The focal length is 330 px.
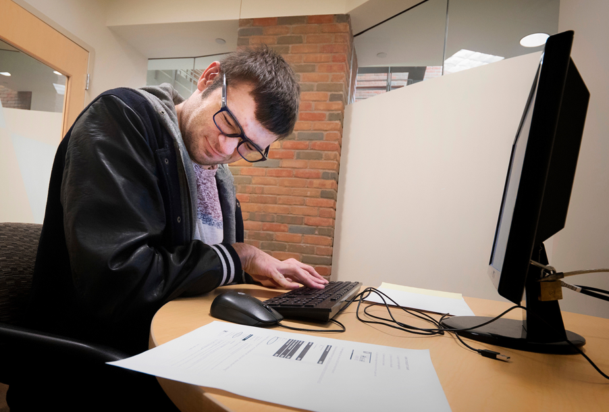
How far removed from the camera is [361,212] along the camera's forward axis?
2.71 metres

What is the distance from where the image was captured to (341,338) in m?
0.56

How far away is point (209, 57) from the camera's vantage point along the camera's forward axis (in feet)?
12.5

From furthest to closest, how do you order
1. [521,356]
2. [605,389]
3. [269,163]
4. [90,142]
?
[269,163], [90,142], [521,356], [605,389]

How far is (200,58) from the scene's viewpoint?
3840 mm

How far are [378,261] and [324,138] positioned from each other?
3.64ft

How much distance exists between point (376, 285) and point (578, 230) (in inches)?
54.7

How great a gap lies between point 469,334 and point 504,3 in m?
2.69

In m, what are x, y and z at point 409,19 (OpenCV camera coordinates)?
(0.90, -1.60, 2.83)

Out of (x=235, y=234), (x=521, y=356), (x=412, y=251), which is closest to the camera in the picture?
(x=521, y=356)

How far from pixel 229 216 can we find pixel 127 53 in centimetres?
345

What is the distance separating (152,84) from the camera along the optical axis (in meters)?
4.06

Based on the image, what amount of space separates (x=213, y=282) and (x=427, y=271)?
193 cm

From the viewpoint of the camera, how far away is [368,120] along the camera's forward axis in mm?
2775

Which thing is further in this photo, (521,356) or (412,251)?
(412,251)

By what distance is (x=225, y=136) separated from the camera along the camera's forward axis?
100 cm

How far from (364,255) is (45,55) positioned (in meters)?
3.19

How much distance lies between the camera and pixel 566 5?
5.94 ft

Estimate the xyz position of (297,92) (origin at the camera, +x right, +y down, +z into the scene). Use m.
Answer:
(-0.02, -0.40, 1.15)

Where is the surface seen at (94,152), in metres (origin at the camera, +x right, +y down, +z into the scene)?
(-0.45, -0.11, 0.70)

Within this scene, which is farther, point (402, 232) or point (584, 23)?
point (402, 232)

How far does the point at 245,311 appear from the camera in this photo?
59 cm

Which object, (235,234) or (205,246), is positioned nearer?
(205,246)
